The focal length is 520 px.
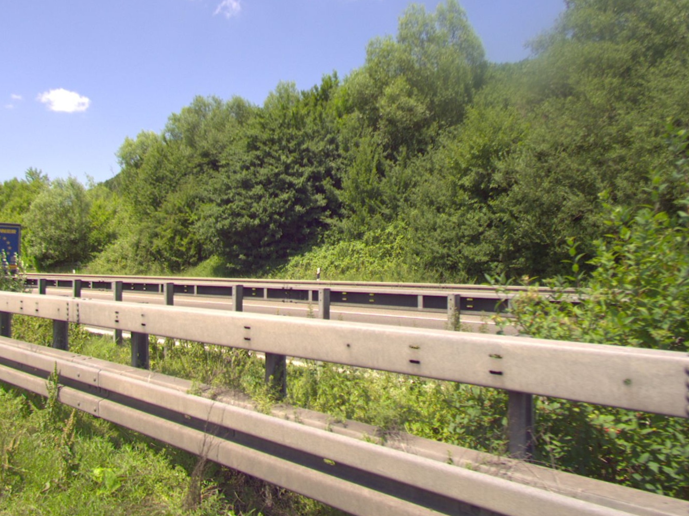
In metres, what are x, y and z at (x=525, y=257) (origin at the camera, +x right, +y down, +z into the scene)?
(7.43, -0.03, 22.72)

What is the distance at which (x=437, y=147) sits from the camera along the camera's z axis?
30.8 m

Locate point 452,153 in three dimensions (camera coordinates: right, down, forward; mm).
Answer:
(4946, -4752, 24890)

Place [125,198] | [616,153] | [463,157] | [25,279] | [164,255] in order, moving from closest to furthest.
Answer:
[25,279] < [616,153] < [463,157] < [164,255] < [125,198]

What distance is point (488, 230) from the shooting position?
78.1ft

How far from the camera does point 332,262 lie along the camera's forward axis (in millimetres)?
29417

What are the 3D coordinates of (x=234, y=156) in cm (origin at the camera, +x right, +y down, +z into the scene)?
(-711, -639, 3283)

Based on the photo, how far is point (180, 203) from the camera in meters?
37.4

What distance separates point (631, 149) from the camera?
21.5 metres

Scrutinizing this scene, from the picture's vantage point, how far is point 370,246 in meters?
28.6

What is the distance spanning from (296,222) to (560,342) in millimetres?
22744

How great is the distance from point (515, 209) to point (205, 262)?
908 inches

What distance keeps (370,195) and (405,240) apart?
3467 mm

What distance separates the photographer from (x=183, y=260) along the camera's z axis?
37.1m

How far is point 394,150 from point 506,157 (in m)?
9.24

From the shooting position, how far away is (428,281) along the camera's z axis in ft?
82.5

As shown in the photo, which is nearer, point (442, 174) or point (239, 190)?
point (442, 174)

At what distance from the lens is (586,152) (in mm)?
22391

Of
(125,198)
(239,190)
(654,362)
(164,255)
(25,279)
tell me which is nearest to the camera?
(654,362)

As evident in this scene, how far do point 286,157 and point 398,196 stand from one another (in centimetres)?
732

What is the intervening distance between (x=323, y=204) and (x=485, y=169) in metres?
10.1

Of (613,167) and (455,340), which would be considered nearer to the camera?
(455,340)

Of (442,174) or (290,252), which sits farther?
(290,252)
